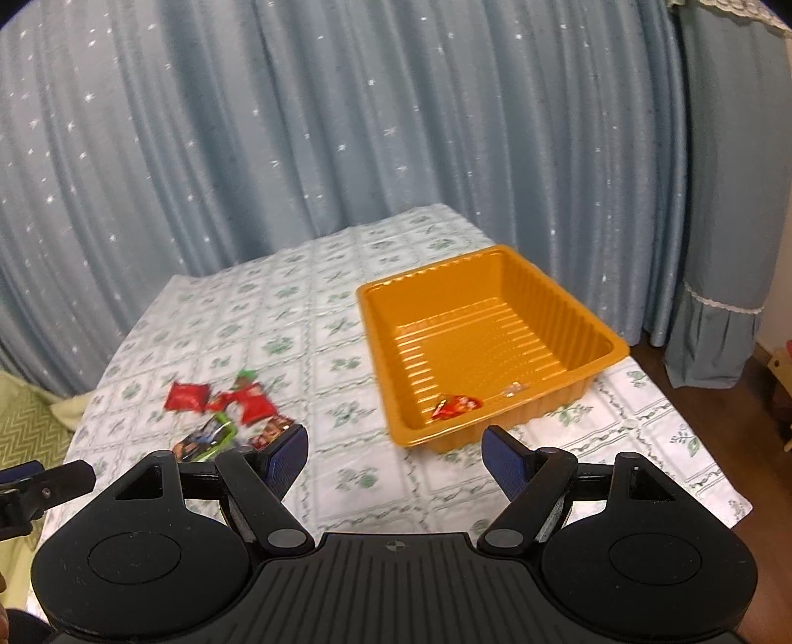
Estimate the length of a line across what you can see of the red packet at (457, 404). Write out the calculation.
Real size ~ 4.6 cm
Opposite edges: (433, 410), (478, 399)
Size in pixels = sqrt((478 - 433)**2 + (410 - 399)**2) = 46 px
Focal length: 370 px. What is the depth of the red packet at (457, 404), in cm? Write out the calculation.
Distance = focal length * real size / size in pixels = 370 * 4.6 / 46 = 37.0 cm
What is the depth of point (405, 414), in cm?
30.6
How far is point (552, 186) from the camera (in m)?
0.90
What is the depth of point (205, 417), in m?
0.44
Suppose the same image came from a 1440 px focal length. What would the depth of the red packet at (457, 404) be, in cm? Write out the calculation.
Distance = focal length * real size / size in pixels = 1440 * 4.6 / 46 = 144.0 cm
